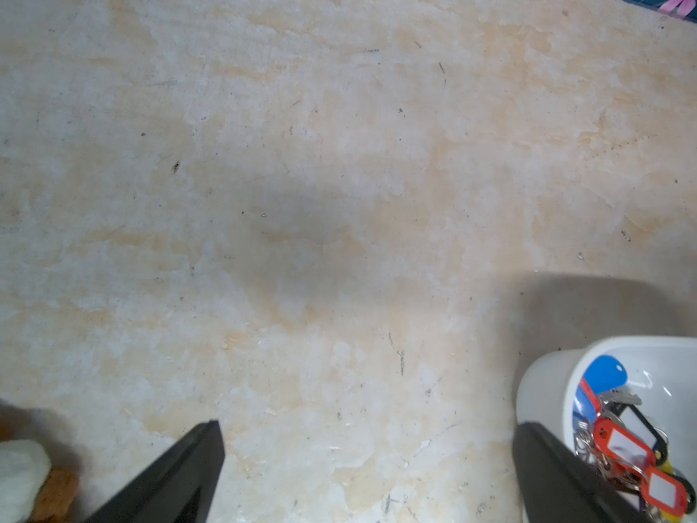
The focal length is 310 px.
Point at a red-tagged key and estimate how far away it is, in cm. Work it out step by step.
Pixel: (664, 494)
Edge pixels: (657, 507), (672, 477)
Apparent size = √((672 − 657)² + (507 − 477)²) = 34 px
Physical size ≈ 2.2 cm
Distance from the camera = focal length × physical size / apparent size = 310 × 2.2 / 34 = 20.1 cm
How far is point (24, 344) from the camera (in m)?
0.192
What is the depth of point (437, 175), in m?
0.267
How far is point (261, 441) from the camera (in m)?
0.202
